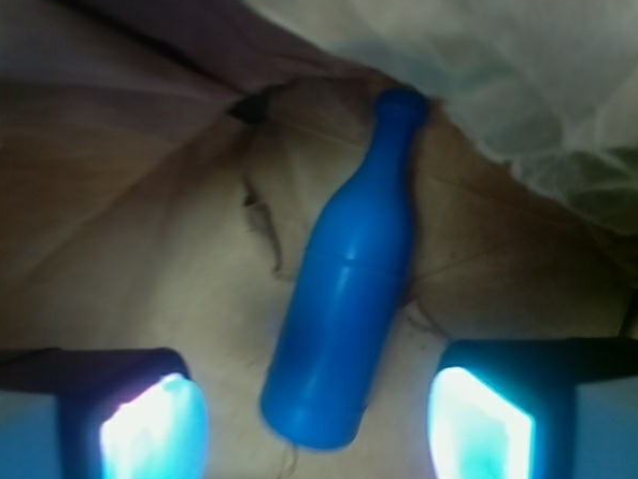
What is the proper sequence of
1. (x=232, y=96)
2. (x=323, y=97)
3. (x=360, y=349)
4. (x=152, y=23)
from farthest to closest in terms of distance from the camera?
(x=323, y=97) > (x=360, y=349) > (x=232, y=96) > (x=152, y=23)

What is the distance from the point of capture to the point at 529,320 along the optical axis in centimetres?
12.5

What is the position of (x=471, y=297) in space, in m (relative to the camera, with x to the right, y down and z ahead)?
(0.055, 0.021, 0.128)

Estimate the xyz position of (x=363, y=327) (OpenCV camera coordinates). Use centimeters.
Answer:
(1.3, 2.5, 10.2)

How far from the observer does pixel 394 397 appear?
12.8 cm

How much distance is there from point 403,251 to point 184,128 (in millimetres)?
68

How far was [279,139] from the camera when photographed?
134mm

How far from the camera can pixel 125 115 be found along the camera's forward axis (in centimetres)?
5.9

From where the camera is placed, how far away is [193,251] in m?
0.136

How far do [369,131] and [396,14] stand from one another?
100 millimetres

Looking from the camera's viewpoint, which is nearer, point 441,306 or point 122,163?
point 122,163

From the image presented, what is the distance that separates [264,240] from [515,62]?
110 mm

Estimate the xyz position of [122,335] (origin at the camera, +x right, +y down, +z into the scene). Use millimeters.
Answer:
(-77, 37, 132)

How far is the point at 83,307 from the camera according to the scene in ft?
0.400

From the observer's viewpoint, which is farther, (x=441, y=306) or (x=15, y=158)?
(x=441, y=306)

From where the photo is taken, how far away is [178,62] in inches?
2.19

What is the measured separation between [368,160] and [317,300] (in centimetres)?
4.6

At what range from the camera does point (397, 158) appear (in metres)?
0.110

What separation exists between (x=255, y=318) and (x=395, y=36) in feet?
0.383

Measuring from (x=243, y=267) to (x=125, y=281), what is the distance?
45 mm

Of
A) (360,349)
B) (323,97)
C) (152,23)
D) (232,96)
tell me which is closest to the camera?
(152,23)

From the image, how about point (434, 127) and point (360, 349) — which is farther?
point (434, 127)

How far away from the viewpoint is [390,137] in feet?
0.367
